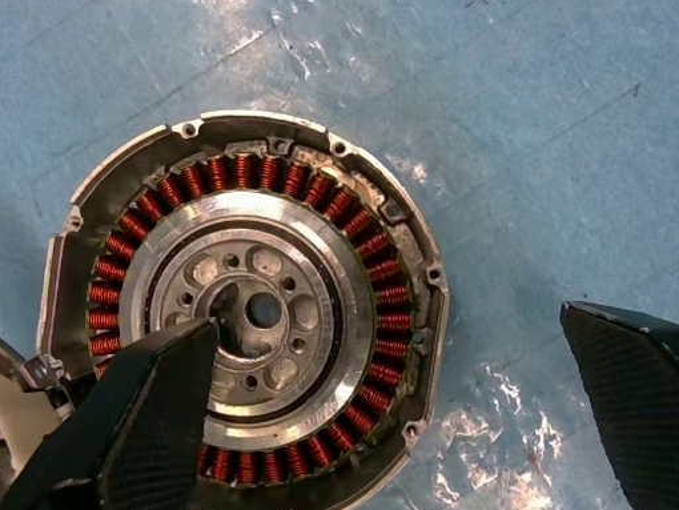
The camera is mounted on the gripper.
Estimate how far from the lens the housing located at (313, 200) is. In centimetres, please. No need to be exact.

12

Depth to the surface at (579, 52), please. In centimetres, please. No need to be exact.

14

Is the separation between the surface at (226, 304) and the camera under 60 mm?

No

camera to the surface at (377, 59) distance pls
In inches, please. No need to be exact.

6

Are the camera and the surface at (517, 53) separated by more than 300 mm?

No

